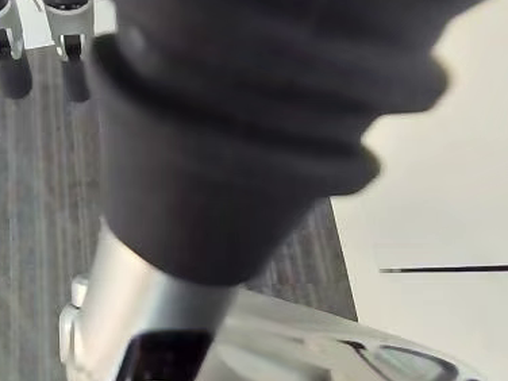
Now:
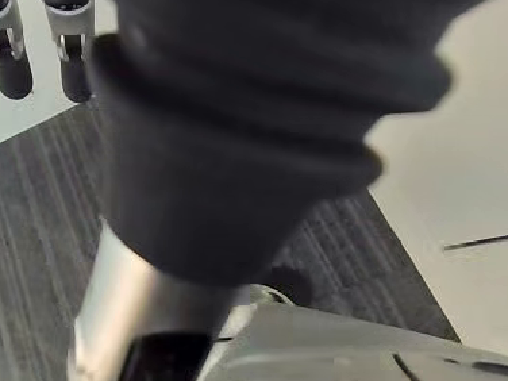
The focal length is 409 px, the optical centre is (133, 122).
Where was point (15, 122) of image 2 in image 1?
hidden
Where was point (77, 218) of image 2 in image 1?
[50, 150]
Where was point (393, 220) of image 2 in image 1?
[344, 235]
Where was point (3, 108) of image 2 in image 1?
hidden
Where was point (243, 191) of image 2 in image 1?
on the gripper
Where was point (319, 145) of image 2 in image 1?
on the gripper
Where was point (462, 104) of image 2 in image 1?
[449, 131]
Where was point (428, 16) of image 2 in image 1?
on the gripper
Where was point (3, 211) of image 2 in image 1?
out of view
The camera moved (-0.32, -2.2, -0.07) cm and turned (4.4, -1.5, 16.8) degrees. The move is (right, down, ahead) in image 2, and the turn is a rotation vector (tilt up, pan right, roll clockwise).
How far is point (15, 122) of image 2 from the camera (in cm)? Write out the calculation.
Same point in image 1: hidden, so can't triangulate
Estimated depth ≈ 67.2 cm
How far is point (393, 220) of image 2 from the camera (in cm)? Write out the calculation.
Same point in image 1: (344, 235)
Lens distortion: small
Without the rotation = (344, 235) rotated by (-4.4, 1.5, -16.8) degrees = (391, 201)
Parallax in y = 201 - 220 = -19 px
Pixels from centre = 201 - 122 = 79 px
Depth = (focal length × move down - pixels from centre × move ahead) / parallax = (409 × (-2.2) - 79 × (-0.07)) / (-19) = (-899.8 - (-5.53)) / (-19) = -894.27 / (-19) = 47.1 cm
